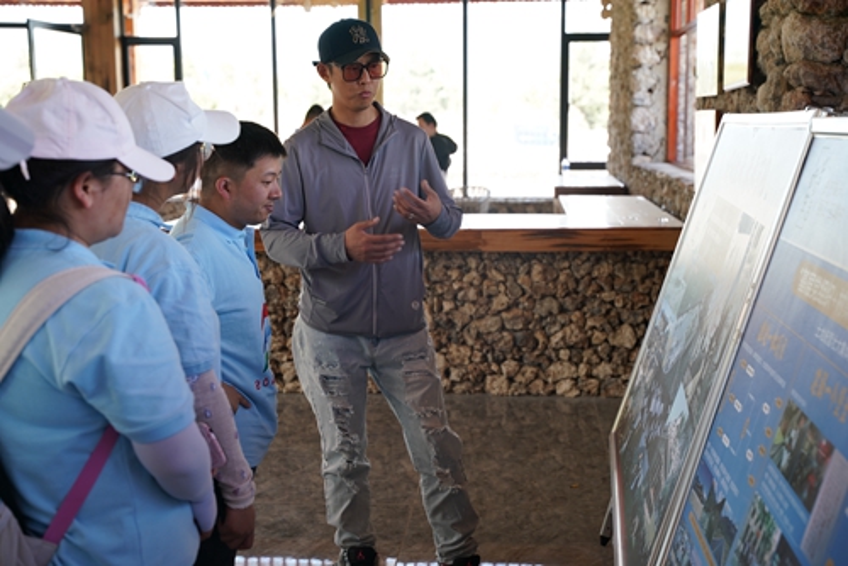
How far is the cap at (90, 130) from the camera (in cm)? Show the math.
Endpoints: (6, 107), (173, 175)
Actual size ≈ 28.7 cm
Size in the image = √((173 − 6)² + (175 − 107)²) = 180 px
Focal length ≈ 1200 px
Depth = focal length × actual size / size in the image = 1200 × 28.7 / 180 = 191.3 cm
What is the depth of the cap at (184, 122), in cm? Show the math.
Endpoints: (128, 120), (238, 120)
Actual size ≈ 21.1 cm
Size in the image = 238 − 128 = 110 px
Depth = focal length × actual size / size in the image = 1200 × 21.1 / 110 = 230.2 cm
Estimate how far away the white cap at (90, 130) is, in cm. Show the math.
Endpoints: (6, 105), (174, 173)
Actual size ≈ 28.7 cm
Size in the image = √((174 − 6)² + (173 − 105)²) = 181 px
Depth = focal length × actual size / size in the image = 1200 × 28.7 / 181 = 190.3 cm
